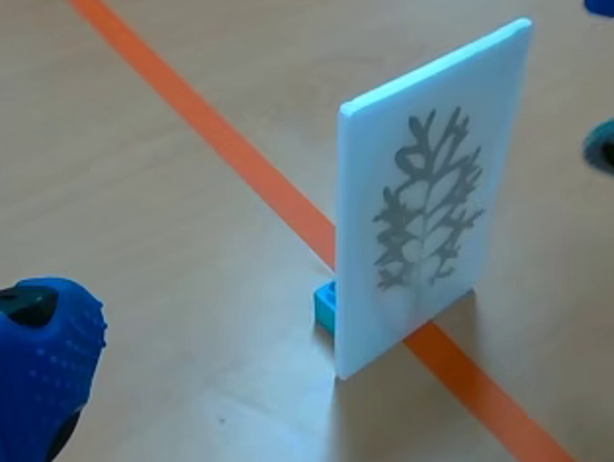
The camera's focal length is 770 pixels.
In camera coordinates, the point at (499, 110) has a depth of 30 centimeters.
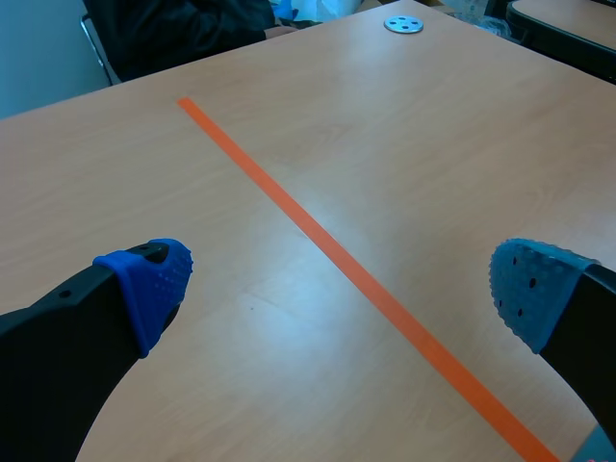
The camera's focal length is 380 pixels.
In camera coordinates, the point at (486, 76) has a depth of 59 centimeters.
